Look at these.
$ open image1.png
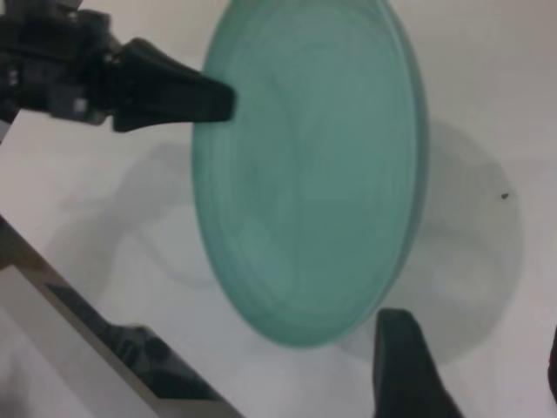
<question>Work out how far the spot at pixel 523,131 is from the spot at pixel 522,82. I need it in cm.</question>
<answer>Roughly 4.1 centimeters.</answer>
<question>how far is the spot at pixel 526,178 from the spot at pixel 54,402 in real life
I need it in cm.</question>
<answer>Roughly 114.0 centimeters.</answer>
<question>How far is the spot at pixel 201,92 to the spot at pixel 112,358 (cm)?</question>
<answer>Roughly 112.0 centimeters.</answer>
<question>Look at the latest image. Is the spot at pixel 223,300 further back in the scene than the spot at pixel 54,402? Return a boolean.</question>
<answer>False</answer>
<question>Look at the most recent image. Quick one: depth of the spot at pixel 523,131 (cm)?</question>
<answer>Roughly 38.6 centimeters.</answer>
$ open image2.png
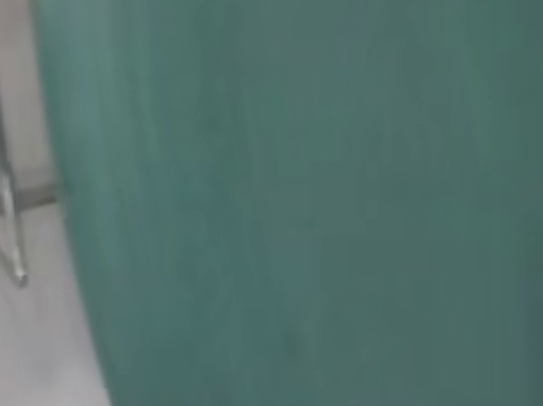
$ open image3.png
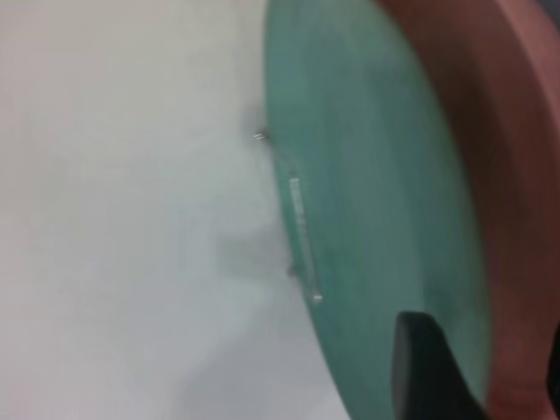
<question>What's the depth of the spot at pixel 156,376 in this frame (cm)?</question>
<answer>Roughly 34.4 centimeters.</answer>
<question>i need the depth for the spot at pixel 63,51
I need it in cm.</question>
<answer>Roughly 31.1 centimeters.</answer>
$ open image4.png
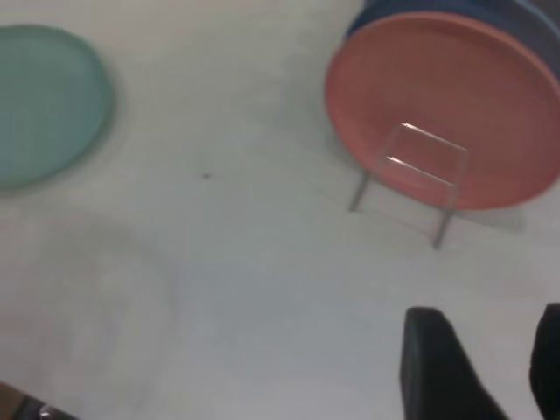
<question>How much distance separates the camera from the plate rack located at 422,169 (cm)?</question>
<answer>Roughly 50.0 centimeters.</answer>
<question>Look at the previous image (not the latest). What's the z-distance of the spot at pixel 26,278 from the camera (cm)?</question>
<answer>Roughly 32.7 centimeters.</answer>
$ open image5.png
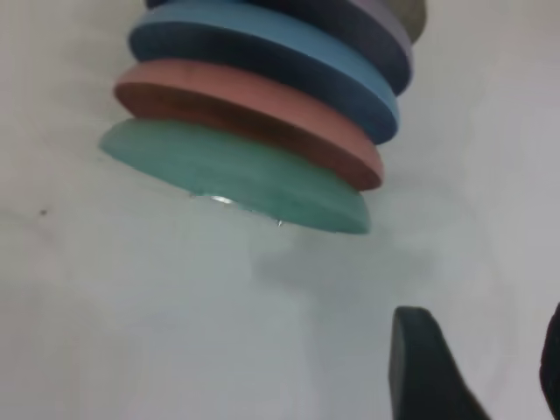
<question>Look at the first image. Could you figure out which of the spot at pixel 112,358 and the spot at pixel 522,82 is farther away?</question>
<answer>The spot at pixel 112,358.</answer>
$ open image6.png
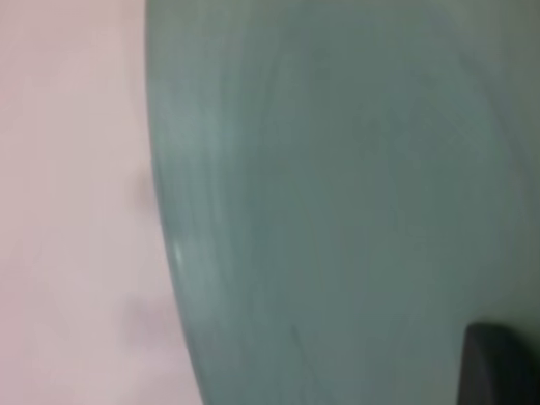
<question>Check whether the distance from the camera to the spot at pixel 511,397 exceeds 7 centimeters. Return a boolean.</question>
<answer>True</answer>
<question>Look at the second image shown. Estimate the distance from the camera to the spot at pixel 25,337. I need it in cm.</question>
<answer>Roughly 35.5 centimeters.</answer>
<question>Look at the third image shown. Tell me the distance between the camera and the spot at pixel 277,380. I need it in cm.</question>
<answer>Roughly 35.5 centimeters.</answer>
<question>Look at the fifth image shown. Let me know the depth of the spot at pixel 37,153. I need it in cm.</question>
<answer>Roughly 49.1 centimeters.</answer>
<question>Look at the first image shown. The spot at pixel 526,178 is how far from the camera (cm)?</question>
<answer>Roughly 37.3 centimeters.</answer>
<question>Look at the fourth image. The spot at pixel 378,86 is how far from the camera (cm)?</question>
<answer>Roughly 45.2 centimeters.</answer>
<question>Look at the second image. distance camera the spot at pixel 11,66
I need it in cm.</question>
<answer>Roughly 33.0 centimeters.</answer>
